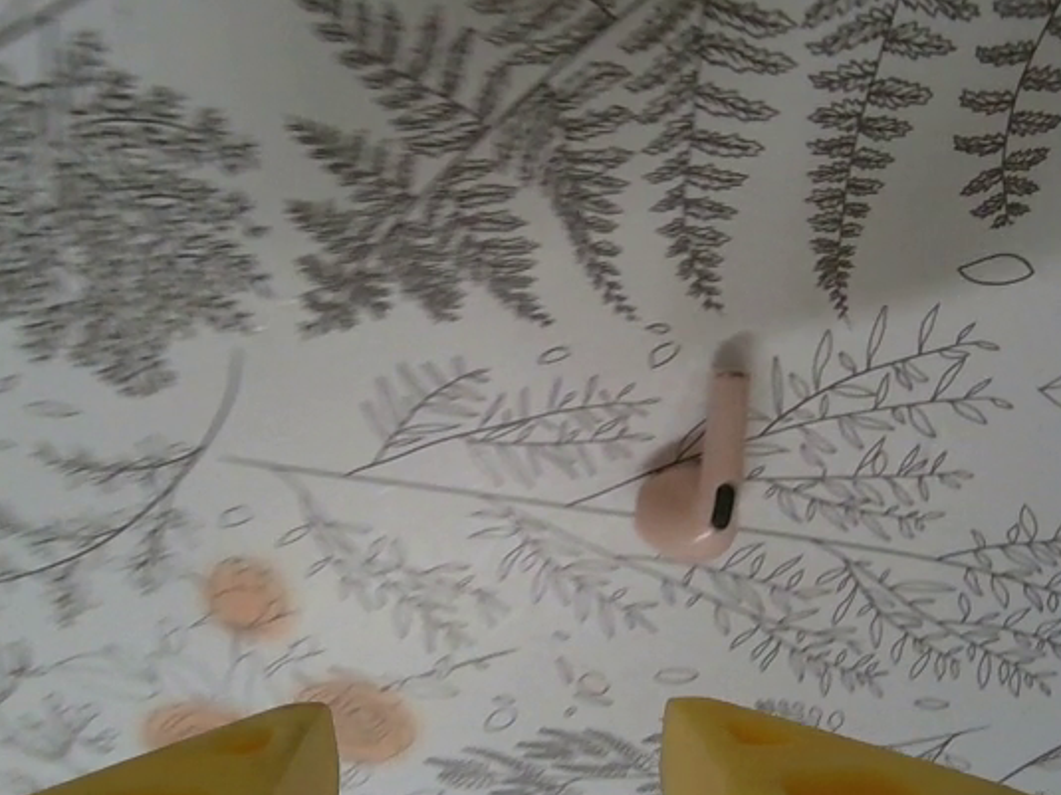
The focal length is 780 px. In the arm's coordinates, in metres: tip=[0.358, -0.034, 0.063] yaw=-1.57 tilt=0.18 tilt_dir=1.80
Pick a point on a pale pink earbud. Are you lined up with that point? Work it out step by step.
Pale pink earbud: at (689, 504)
Going straight down, the gripper lands at: (544, 508)
Gap right in the image ≈ 0.024 m
Gap up in the image ≈ 0.007 m
Image right, in the arm's axes = (cos(yaw), sin(yaw)) = (cos(-1.57), sin(-1.57)) = (0.001, -1.000)
Image up, in the arm's axes = (-sin(yaw), cos(yaw)) = (1.000, 0.001)
Move = gap right × image right + gap up × image up = 0.024 × (0.001, -1.000) + 0.007 × (1.000, 0.001) = (0.007, -0.024) m
New position = tip + move = (0.358, -0.034) + (0.007, -0.024) = (0.365, -0.058) m
Distance to move = √(0.007² + (-0.024)²) = 0.025 m
Lined up (within 0.02 m)? 0.025 ≥ 0.02, so no
